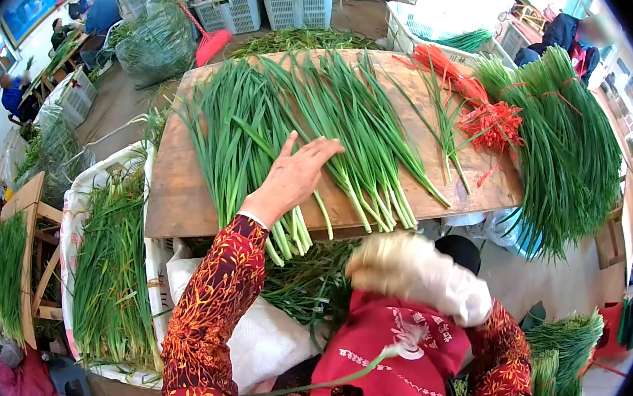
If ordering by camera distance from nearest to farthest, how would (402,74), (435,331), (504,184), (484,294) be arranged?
(484,294), (435,331), (504,184), (402,74)

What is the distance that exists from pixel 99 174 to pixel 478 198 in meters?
1.10

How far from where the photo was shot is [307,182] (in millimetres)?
317

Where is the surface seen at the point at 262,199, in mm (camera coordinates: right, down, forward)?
(-68, 1, 295)

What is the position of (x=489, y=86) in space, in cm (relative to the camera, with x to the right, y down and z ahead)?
(47.2, -30.4, 45.8)

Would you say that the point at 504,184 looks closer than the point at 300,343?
No

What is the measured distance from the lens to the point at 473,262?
379 millimetres

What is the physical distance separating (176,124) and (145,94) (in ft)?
4.06

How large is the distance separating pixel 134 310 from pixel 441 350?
71.7 cm

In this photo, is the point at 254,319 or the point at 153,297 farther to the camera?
the point at 153,297

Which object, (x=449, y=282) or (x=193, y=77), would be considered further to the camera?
(x=193, y=77)

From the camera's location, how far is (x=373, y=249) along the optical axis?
0.25 m

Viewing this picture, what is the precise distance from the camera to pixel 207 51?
46.08 inches

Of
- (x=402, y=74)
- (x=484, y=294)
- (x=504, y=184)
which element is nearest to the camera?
(x=484, y=294)

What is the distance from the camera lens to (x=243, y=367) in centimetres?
27.4

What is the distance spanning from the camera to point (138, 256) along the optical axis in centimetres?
47.3

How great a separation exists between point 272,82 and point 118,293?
2.343 feet

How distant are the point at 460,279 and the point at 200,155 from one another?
44.8 cm

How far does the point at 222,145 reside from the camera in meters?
0.36

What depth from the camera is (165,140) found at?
0.42 m

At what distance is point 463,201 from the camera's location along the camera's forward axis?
370 millimetres

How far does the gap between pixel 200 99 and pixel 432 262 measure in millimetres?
532

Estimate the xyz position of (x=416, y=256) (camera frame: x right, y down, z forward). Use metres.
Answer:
(0.106, 0.061, 0.228)
